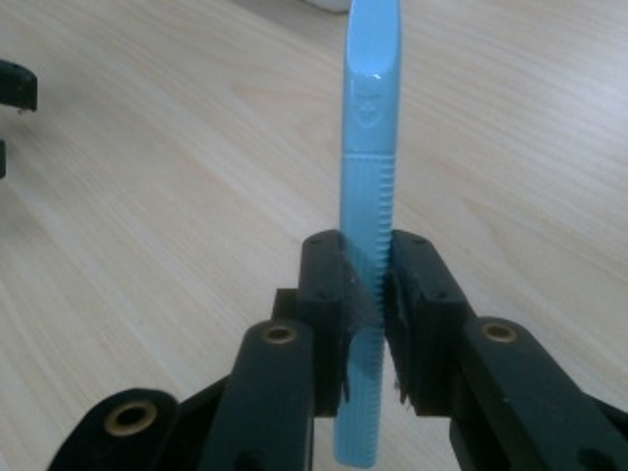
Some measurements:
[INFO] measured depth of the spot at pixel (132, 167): 0.239 metres
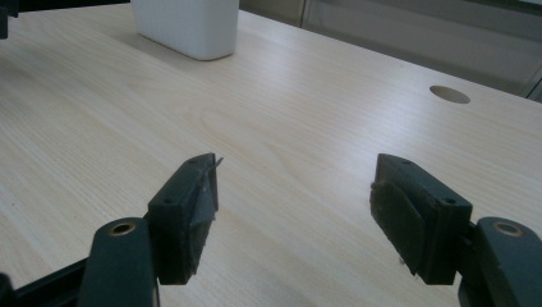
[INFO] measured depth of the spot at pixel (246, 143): 0.223 metres
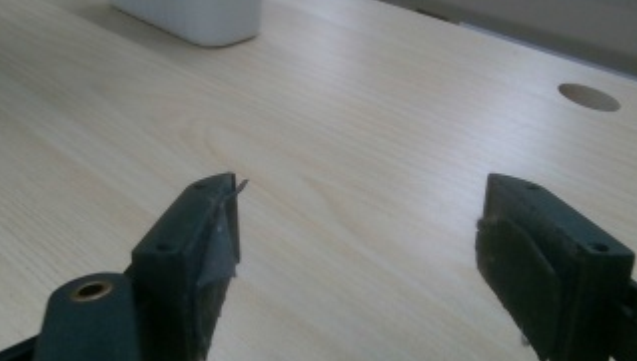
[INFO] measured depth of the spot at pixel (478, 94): 0.337 metres
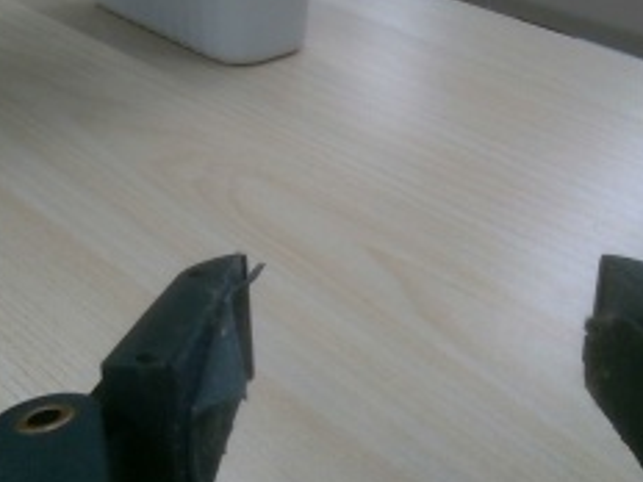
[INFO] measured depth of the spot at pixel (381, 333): 0.193 metres
